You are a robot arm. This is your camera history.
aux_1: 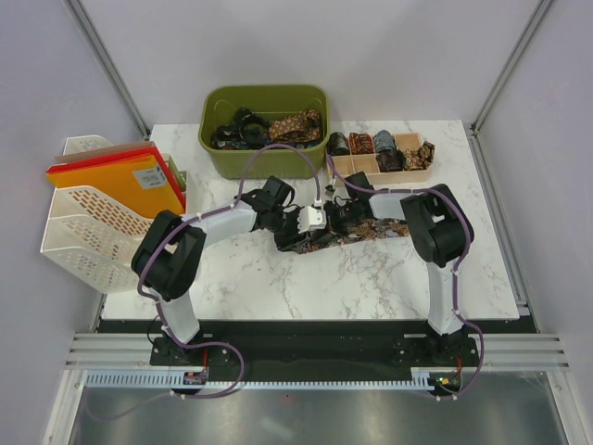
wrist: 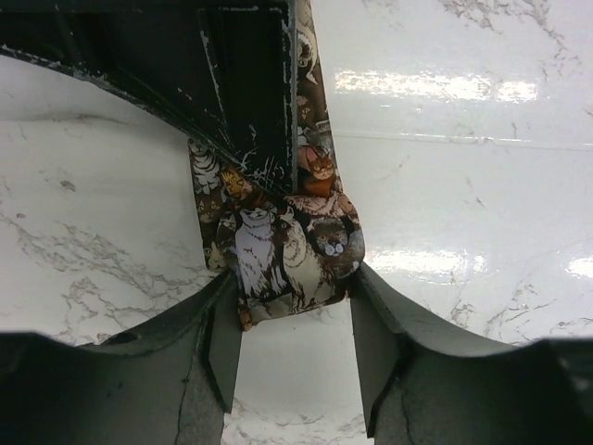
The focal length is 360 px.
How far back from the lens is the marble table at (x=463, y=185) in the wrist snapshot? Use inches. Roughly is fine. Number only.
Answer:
7
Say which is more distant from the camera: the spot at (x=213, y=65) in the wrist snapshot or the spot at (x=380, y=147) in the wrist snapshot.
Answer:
spot at (x=380, y=147) in the wrist snapshot
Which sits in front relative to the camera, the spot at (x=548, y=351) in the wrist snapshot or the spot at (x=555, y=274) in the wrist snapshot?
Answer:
spot at (x=548, y=351) in the wrist snapshot
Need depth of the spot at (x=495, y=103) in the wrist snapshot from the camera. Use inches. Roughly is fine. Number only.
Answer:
6
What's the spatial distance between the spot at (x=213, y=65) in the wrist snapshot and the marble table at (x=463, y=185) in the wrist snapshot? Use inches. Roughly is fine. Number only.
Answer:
5
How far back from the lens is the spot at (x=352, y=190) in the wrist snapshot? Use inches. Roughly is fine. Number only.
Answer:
7
